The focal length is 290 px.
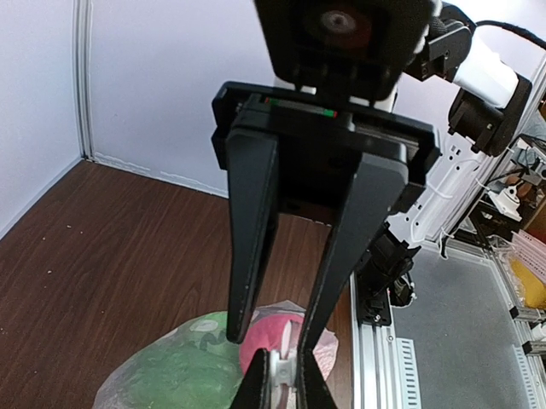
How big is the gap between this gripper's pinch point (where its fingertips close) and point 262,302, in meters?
0.389

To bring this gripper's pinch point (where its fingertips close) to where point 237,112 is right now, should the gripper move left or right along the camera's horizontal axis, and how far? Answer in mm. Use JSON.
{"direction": "left", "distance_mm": 20}

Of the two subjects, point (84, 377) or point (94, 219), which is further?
point (94, 219)

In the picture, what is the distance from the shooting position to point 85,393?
0.891ft

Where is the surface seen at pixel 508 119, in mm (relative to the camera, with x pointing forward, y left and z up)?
(286, -304, 125)

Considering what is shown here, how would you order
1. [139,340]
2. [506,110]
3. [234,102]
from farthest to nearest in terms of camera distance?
1. [139,340]
2. [506,110]
3. [234,102]

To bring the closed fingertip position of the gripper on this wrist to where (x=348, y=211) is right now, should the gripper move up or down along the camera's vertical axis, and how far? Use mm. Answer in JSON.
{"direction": "up", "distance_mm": 53}

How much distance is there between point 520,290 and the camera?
79.2cm

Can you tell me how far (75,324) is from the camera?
338 millimetres

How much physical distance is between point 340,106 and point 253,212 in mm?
60

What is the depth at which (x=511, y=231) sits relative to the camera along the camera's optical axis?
102.7 cm

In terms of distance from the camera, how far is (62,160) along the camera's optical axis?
582 millimetres

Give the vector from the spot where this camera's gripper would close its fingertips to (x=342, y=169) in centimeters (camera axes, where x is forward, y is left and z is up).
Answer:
(1.9, -2.4, 7.0)

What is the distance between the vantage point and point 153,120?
0.614 m

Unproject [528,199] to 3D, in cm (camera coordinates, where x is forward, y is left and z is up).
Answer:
(173.6, -202.5, 10.8)

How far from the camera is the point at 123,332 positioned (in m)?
0.359

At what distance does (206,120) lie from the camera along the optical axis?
60.8cm

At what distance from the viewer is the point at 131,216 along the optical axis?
0.535 metres

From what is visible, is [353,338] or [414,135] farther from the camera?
[353,338]

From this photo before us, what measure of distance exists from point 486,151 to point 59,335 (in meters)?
0.672

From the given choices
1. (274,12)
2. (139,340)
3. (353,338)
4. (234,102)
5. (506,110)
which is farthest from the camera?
(353,338)

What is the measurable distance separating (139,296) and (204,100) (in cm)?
41.8

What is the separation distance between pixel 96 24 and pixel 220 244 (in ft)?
1.921

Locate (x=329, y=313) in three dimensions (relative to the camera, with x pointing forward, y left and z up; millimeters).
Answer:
(96, -18, -36)

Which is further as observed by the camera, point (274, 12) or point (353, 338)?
point (353, 338)

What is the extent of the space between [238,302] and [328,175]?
0.061 metres

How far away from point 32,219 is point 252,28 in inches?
23.32
